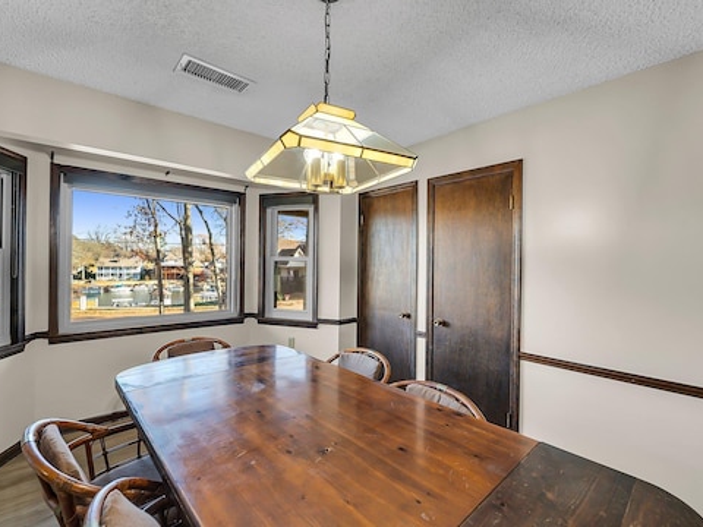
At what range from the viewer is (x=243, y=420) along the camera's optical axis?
1415 mm

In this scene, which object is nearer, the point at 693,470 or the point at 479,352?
the point at 693,470

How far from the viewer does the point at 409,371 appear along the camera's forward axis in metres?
3.42

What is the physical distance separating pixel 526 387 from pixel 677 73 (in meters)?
2.11

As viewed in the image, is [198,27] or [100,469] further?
[100,469]

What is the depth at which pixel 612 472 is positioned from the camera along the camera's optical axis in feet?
3.80

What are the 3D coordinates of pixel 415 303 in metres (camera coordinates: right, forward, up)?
(0.60, 3.37, -0.39)

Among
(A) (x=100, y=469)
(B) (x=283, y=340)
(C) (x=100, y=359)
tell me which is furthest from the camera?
(B) (x=283, y=340)

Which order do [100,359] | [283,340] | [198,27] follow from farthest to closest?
[283,340]
[100,359]
[198,27]

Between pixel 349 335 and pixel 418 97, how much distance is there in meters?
2.45

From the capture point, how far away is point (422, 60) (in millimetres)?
2041

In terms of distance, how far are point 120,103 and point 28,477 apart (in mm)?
2668

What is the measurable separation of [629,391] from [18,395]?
13.5ft

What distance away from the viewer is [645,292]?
6.99 feet

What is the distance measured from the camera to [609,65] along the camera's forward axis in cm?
212

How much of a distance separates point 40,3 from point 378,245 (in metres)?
2.98

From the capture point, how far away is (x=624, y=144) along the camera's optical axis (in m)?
2.22

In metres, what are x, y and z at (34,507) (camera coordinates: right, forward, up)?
(-1.85, 1.91, -1.42)

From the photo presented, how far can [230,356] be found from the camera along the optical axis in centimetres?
235

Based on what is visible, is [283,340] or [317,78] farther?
[283,340]

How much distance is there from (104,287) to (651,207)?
4.07 metres

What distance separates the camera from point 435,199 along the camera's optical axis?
10.6 feet

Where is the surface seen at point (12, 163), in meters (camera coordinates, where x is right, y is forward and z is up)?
(-2.42, 2.32, 0.71)
